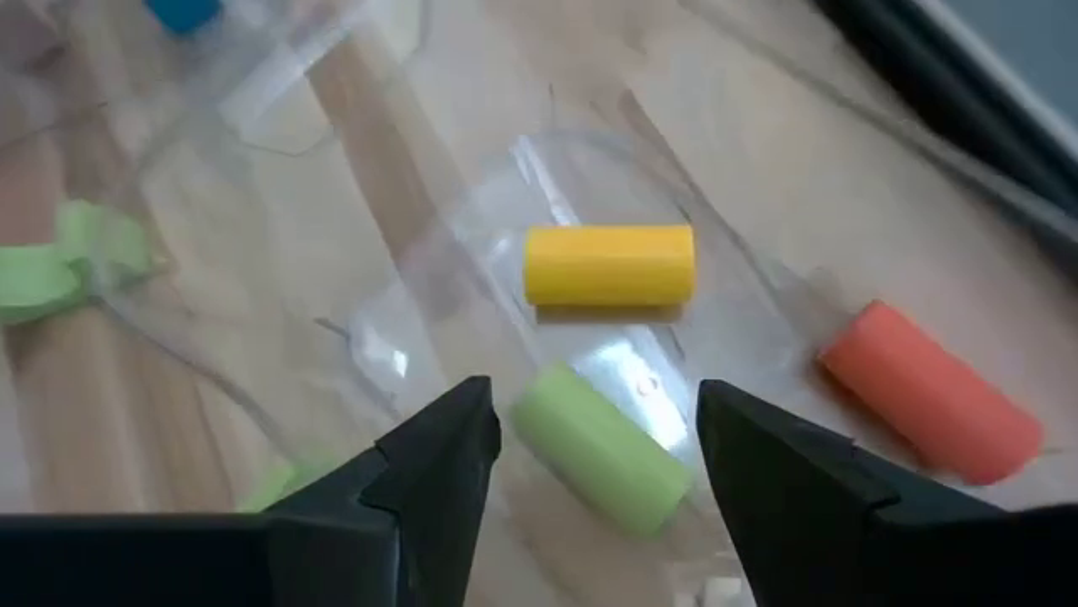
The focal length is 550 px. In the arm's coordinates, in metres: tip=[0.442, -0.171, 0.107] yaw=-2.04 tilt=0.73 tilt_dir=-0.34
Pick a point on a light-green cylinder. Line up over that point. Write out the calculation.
Light-green cylinder: at (600, 447)
Spot straight below the gripper: (605, 450)
Error right in the picture ≈ -0.002 m
Error up in the picture ≈ 0.001 m
Picture right, in the arm's axes = (cos(yaw), sin(yaw)) = (cos(-2.04), sin(-2.04)) = (-0.452, -0.892)
Picture up, in the arm's axes = (-sin(yaw), cos(yaw)) = (0.892, -0.452)
Move = error right × picture right + error up × picture up = -0.002 × (-0.452, -0.892) + 0.001 × (0.892, -0.452) = (0.002, 0.001) m
New position = tip + move = (0.442, -0.171) + (0.002, 0.001) = (0.444, -0.170) m
Length of the move = √(0.002² + 0.001²) = 0.002 m
Lined up to begin with (within 0.02 m)? 0.002 < 0.02, so yes
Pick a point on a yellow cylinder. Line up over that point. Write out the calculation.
Yellow cylinder: at (610, 267)
Spot straight below the gripper: (605, 450)
Error right in the picture ≈ 0.004 m
Error up in the picture ≈ 0.061 m
Picture right, in the arm's axes = (cos(yaw), sin(yaw)) = (cos(-2.04), sin(-2.04)) = (-0.452, -0.892)
Picture up, in the arm's axes = (-sin(yaw), cos(yaw)) = (0.892, -0.452)
Move = error right × picture right + error up × picture up = 0.004 × (-0.452, -0.892) + 0.061 × (0.892, -0.452) = (0.053, -0.031) m
New position = tip + move = (0.442, -0.171) + (0.053, -0.031) = (0.495, -0.202) m
Length of the move = √(0.053² + (-0.031)²) = 0.061 m
Lined up to begin with (within 0.02 m)? 0.061 ≥ 0.02, so no
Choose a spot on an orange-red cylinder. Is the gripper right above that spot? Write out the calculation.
Orange-red cylinder: at (927, 400)
Spot straight below the gripper: (605, 450)
Error right in the picture ≈ 0.107 m
Error up in the picture ≈ 0.014 m
Picture right, in the arm's axes = (cos(yaw), sin(yaw)) = (cos(-2.04), sin(-2.04)) = (-0.452, -0.892)
Picture up, in the arm's axes = (-sin(yaw), cos(yaw)) = (0.892, -0.452)
Move = error right × picture right + error up × picture up = 0.107 × (-0.452, -0.892) + 0.014 × (0.892, -0.452) = (-0.036, -0.102) m
New position = tip + move = (0.442, -0.171) + (-0.036, -0.102) = (0.406, -0.273) m
Length of the move = √((-0.036)² + (-0.102)²) = 0.108 m
Lined up (within 0.02 m)? 0.108 ≥ 0.02, so no
